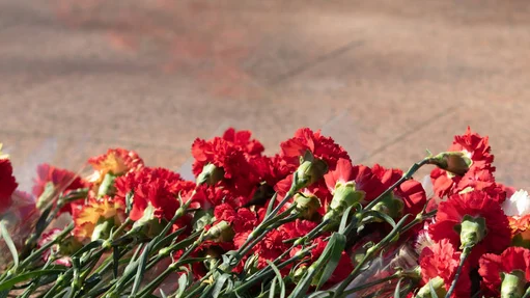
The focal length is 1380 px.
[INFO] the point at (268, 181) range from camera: 51.7 inches.
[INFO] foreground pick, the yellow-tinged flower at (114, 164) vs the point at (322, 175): The point at (322, 175).
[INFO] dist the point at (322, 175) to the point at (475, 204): 5.6 inches.
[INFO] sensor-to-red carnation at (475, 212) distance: 43.8 inches.
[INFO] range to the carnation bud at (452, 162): 47.5 inches.
